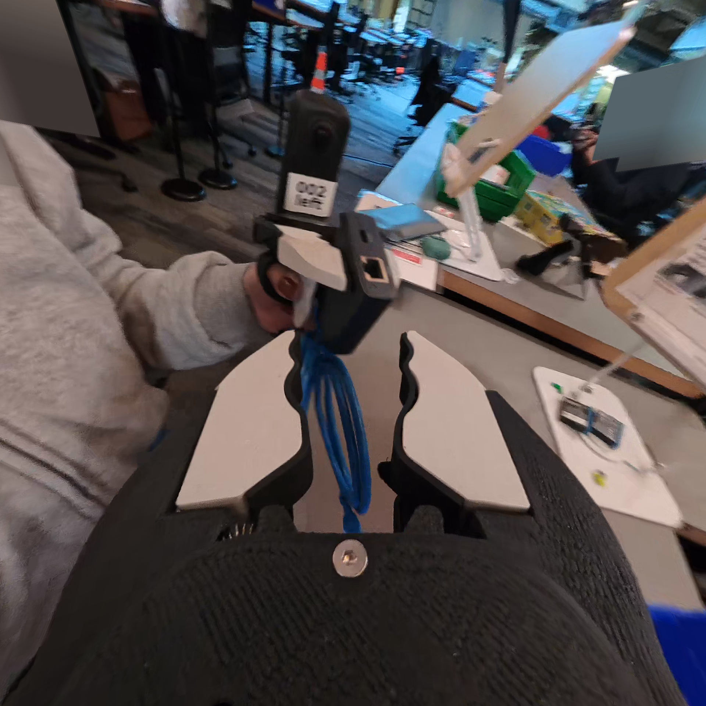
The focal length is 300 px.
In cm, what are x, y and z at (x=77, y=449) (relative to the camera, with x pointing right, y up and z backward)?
(-18.6, -6.5, -20.0)

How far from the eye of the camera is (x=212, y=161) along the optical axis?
219.1 centimetres

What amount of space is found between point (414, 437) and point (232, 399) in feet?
0.18

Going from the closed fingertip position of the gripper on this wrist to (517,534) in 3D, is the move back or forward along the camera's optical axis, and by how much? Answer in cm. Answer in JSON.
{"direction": "back", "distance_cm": 8.8}

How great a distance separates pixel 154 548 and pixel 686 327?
529 millimetres

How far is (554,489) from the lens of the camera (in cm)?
6.4

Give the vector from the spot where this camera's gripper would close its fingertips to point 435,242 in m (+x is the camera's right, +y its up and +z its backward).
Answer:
(0.153, 0.196, -0.402)

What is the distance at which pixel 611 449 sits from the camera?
435 millimetres

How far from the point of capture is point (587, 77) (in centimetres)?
32.7

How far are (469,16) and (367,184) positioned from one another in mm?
4470

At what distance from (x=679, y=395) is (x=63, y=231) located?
969 mm

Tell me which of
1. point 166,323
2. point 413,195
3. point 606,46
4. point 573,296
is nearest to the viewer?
point 166,323

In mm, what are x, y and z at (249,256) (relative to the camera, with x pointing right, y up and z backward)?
(-587, 545, -1674)

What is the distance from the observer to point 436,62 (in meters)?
3.00

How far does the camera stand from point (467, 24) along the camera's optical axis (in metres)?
4.67

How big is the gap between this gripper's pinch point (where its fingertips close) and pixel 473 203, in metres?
0.51

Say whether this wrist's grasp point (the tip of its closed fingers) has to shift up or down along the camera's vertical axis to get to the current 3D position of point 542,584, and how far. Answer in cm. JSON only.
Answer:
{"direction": "down", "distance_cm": 4.5}

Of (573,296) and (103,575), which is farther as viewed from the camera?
(573,296)

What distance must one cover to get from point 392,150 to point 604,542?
437.0 centimetres

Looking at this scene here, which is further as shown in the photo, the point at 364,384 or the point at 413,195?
the point at 413,195

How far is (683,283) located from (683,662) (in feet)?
1.23

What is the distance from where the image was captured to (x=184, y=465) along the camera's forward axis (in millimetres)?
69

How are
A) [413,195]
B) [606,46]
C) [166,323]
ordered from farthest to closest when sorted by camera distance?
[413,195], [606,46], [166,323]

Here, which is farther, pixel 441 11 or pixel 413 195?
pixel 441 11

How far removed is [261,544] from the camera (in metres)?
0.05

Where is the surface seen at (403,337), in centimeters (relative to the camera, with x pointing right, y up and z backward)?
(2.1, 0.6, -12.0)

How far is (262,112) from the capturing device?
125.36 inches
